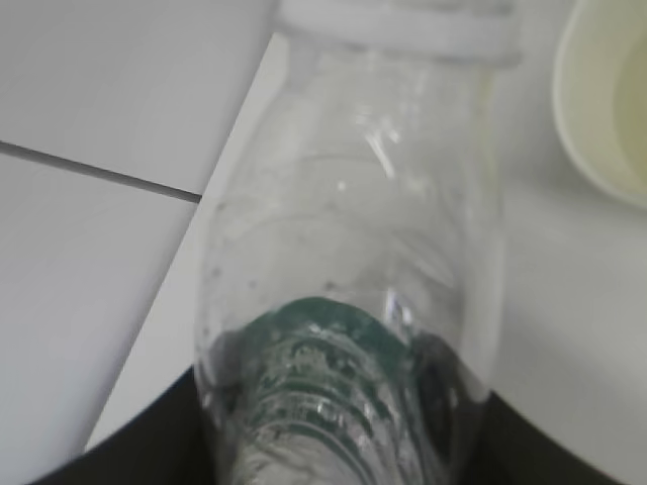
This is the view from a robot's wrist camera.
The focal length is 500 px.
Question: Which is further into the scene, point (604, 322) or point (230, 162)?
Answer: point (230, 162)

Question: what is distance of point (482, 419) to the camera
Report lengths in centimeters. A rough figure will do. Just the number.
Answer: 8

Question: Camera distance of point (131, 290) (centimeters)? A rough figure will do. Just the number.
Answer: 45

